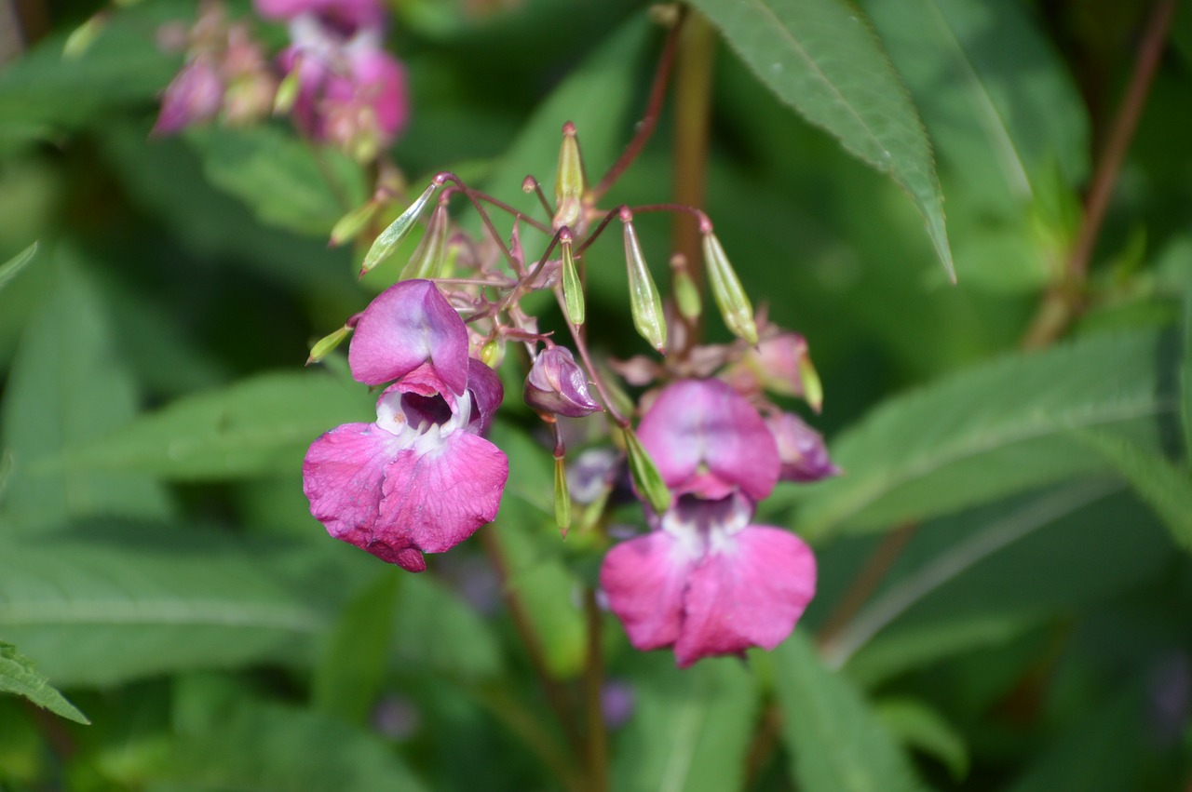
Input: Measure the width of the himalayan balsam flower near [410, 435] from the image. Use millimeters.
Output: 22 mm.
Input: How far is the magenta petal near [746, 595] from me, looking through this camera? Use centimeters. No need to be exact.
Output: 23 cm.
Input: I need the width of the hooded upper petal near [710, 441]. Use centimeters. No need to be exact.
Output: 2 cm.
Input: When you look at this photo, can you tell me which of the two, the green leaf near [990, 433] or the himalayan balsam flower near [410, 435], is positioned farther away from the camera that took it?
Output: The green leaf.
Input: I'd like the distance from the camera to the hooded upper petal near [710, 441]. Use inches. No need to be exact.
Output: 9 in.
